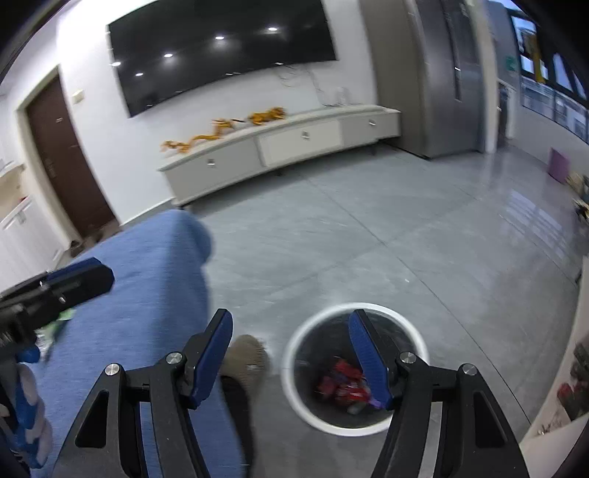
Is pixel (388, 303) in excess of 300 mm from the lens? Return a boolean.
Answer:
true
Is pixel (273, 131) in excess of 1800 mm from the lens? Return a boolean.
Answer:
false
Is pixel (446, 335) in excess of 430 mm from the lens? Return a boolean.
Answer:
true
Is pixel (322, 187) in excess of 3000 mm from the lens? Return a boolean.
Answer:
false
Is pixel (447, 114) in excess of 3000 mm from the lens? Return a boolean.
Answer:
false
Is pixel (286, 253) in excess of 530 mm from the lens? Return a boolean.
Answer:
true
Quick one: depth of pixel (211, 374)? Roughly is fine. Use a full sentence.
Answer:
The scene depth at pixel (211, 374) is 79 mm.
